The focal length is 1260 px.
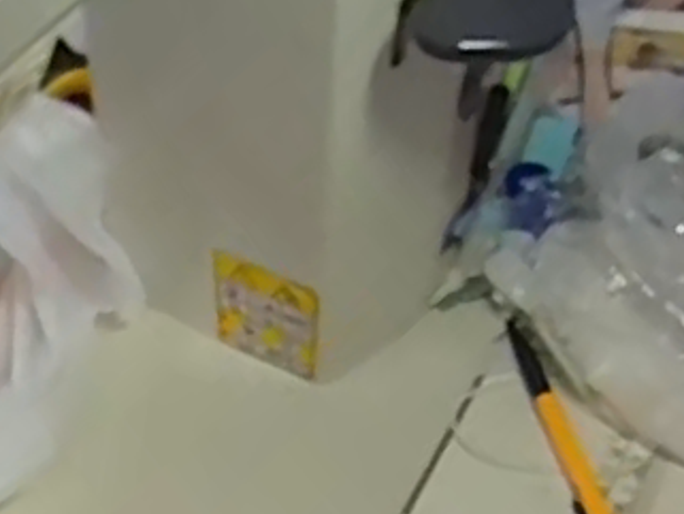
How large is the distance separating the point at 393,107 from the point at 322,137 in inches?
1.22

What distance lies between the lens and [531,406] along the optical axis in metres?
0.546

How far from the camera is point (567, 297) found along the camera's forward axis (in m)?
0.554

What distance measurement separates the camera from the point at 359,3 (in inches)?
16.27

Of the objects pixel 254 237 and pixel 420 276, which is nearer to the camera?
pixel 254 237

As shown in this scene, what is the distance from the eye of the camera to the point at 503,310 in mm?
577

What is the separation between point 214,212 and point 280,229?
2.9 centimetres

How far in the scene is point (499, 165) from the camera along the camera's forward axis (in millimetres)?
636

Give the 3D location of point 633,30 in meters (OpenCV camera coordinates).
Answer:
(0.171, -0.133, 0.745)

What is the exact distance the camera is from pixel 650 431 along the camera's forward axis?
0.528m

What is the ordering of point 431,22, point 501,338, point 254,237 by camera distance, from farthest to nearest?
1. point 501,338
2. point 254,237
3. point 431,22

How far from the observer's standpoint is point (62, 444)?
1.704 ft

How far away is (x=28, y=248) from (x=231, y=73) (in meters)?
0.155

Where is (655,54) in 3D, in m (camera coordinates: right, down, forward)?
(0.180, -0.117, 0.729)

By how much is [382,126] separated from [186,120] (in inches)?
3.00

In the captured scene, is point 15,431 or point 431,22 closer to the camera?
point 431,22

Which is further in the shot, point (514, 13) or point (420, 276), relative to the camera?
point (420, 276)

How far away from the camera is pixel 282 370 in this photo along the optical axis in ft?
1.842

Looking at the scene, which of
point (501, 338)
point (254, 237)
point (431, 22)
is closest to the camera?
point (431, 22)

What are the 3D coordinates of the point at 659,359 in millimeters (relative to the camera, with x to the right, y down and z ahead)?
(130, 41, 530)

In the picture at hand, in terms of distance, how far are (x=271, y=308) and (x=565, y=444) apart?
13.4 centimetres

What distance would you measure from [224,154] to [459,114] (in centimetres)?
10.0

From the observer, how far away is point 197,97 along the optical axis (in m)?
0.474
